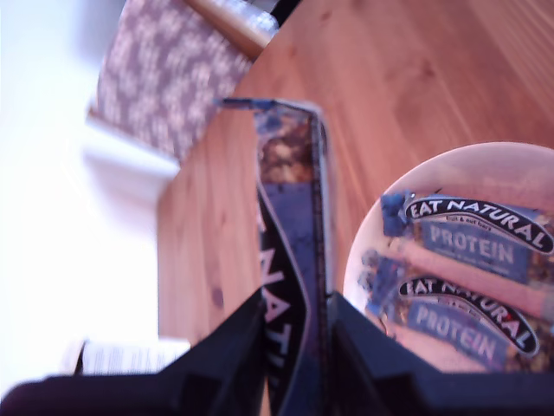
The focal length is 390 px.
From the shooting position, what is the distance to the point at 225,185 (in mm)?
623

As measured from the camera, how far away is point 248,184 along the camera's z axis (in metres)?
0.552

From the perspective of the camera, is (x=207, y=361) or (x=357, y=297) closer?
(x=207, y=361)

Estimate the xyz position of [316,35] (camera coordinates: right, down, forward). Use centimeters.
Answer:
(3.9, -20.6, 45.7)

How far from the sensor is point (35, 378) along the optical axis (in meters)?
0.578

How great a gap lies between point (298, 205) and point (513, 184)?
7.29 inches

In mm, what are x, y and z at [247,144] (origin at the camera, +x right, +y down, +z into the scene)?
(-53, -101, 574)

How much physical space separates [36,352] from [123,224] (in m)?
0.288

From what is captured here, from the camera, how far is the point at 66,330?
2.096ft

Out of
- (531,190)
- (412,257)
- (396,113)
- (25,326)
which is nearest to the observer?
(531,190)

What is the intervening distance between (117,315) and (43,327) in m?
0.112

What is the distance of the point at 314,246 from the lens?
0.098 metres

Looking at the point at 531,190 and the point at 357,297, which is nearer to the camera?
the point at 531,190

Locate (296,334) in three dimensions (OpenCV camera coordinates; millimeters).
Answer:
(3, 30, 98)

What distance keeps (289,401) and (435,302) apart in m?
0.180

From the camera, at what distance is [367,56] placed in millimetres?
379

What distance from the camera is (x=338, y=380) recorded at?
100 millimetres

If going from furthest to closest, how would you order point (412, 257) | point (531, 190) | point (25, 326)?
point (25, 326) → point (412, 257) → point (531, 190)

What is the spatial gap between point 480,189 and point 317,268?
190 millimetres

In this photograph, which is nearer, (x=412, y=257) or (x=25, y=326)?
(x=412, y=257)

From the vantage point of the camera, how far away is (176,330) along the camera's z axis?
2.380ft

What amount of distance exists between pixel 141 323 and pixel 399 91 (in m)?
0.595

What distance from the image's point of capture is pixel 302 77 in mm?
471
